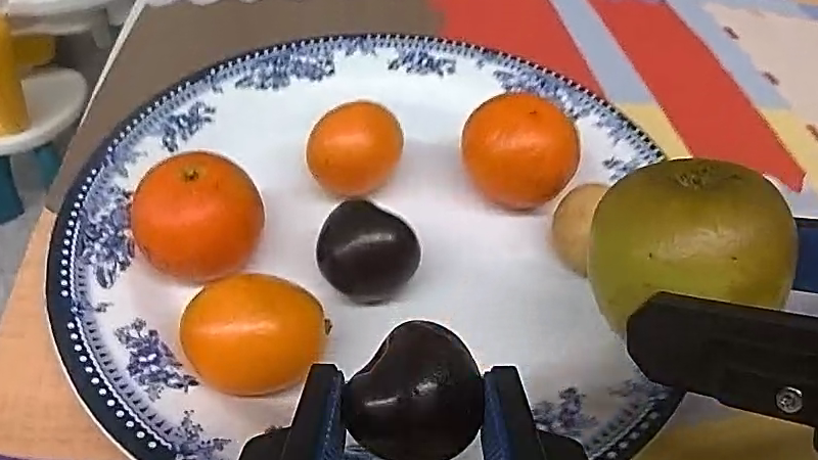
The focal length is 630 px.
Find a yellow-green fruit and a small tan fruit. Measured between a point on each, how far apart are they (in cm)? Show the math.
Yellow-green fruit: at (688, 224), depth: about 11.9 cm
Small tan fruit: at (570, 224), depth: about 18.9 cm
Offset across the image: about 0.8 cm
Depth offset = 18.9 - 11.9 = 7.0 cm
Distance = sqrt(offset across the image^2 + depth offset^2) = sqrt(0.8^2 + 7.0^2) = 7.0 cm
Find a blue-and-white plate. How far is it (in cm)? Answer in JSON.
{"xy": [490, 279], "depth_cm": 19.5}
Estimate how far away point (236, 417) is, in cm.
15.0
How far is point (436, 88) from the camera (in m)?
0.261
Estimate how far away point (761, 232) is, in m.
0.117
